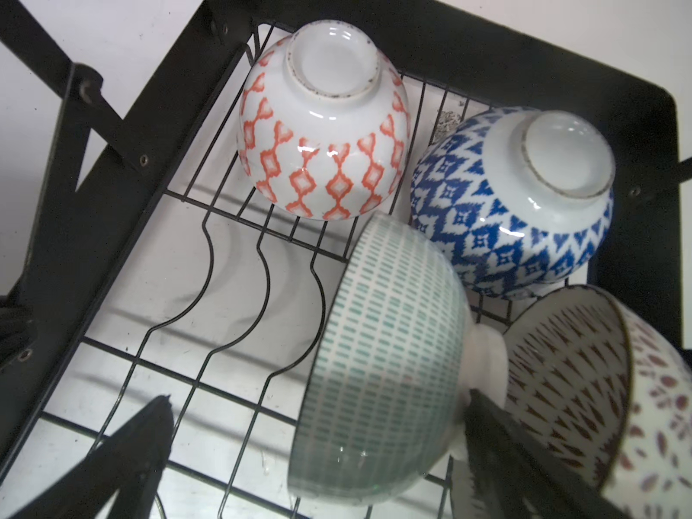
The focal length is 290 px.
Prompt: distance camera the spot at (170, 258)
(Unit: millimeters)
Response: 187mm

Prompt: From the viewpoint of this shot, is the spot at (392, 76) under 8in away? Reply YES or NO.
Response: YES

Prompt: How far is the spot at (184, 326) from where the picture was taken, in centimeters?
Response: 17.8cm

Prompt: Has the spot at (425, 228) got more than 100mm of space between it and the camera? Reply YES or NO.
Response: YES

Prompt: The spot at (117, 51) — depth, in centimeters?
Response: 23.7cm

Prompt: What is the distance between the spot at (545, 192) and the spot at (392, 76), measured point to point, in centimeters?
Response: 9.7cm

